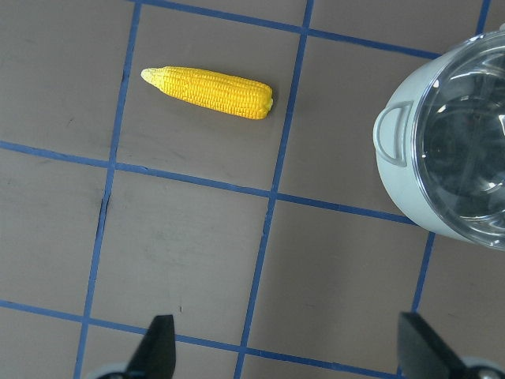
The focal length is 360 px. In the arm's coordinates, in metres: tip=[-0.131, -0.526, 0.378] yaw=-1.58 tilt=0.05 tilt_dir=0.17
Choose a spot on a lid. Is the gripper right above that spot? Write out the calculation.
Lid: at (458, 137)
Going straight down, the gripper lands at: (265, 216)
Error right in the picture ≈ 0.259 m
Error up in the picture ≈ 0.107 m
Picture right, in the arm's axes = (cos(yaw), sin(yaw)) = (cos(-1.58), sin(-1.58)) = (-0.009, -1.000)
Picture up, in the arm's axes = (-sin(yaw), cos(yaw)) = (1.000, -0.009)
Move = error right * picture right + error up * picture up = 0.259 * (-0.009, -1.000) + 0.107 * (1.000, -0.009) = (0.105, -0.260) m
Goal = tip + move = (-0.131, -0.526) + (0.105, -0.260) = (-0.026, -0.786) m
Length of the move = sqrt(0.105^2 + (-0.260)^2) = 0.280 m
Lined up (within 0.02 m)? 0.280 >= 0.02, so no
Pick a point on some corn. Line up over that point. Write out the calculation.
Corn: at (233, 95)
Going straight down, the gripper lands at: (265, 216)
Error right in the picture ≈ -0.041 m
Error up in the picture ≈ 0.168 m
Picture right, in the arm's axes = (cos(yaw), sin(yaw)) = (cos(-1.58), sin(-1.58)) = (-0.009, -1.000)
Picture up, in the arm's axes = (-sin(yaw), cos(yaw)) = (1.000, -0.009)
Move = error right * picture right + error up * picture up = -0.041 * (-0.009, -1.000) + 0.168 * (1.000, -0.009) = (0.168, 0.039) m
Goal = tip + move = (-0.131, -0.526) + (0.168, 0.039) = (0.037, -0.487) m
Length of the move = sqrt(0.168^2 + 0.039^2) = 0.172 m
Lined up before moving (within 0.02 m)? 0.172 >= 0.02, so no
